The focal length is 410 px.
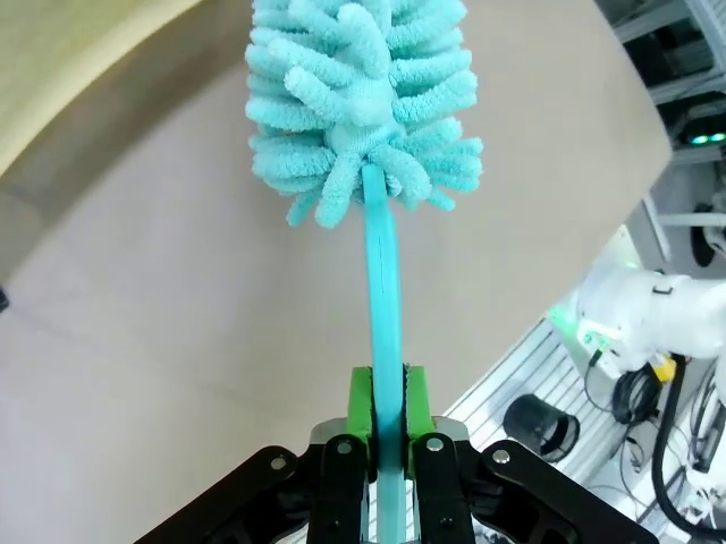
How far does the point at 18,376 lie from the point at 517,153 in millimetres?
567

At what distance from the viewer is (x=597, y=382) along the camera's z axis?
25.80 inches

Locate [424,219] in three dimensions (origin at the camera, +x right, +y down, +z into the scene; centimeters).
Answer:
(5.8, -5.6, 38.7)

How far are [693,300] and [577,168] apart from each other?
25.0cm

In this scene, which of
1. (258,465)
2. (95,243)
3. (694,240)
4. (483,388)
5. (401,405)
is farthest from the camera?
(694,240)

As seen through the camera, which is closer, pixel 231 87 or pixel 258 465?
pixel 258 465

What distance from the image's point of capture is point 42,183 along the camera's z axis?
0.287 m

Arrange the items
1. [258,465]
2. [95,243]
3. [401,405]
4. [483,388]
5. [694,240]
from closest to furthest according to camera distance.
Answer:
1. [258,465]
2. [401,405]
3. [95,243]
4. [483,388]
5. [694,240]

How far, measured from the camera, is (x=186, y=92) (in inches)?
12.46

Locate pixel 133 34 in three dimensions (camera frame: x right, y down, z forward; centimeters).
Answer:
(-11.9, -12.6, 16.1)

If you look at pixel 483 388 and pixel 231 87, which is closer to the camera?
pixel 231 87

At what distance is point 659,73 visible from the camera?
1485 mm

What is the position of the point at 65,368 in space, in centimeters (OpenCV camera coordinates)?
(-28.2, 8.5, 30.9)

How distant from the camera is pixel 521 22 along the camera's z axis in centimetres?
39.5

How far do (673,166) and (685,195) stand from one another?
0.206 meters

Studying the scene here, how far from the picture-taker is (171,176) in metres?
0.322

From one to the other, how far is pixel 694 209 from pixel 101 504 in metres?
2.730

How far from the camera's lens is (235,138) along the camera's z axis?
0.333 metres

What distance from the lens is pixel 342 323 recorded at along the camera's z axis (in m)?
0.376

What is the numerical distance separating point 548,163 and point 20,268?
0.557m

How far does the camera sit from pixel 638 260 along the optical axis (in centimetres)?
63.9

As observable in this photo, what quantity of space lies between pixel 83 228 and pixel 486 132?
1.314 ft
